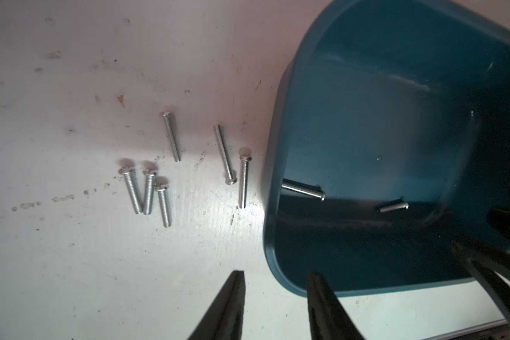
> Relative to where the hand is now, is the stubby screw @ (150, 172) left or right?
left
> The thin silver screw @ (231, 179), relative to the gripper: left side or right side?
left
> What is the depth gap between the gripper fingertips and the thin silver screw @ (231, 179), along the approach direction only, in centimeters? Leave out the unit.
7.6
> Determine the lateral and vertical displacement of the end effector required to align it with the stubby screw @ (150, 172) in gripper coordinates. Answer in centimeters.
left: 8.6 and up: 2.6
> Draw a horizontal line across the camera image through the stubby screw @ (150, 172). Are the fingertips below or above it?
below
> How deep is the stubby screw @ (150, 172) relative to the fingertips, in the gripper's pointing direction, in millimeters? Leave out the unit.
59
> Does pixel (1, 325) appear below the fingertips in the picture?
yes
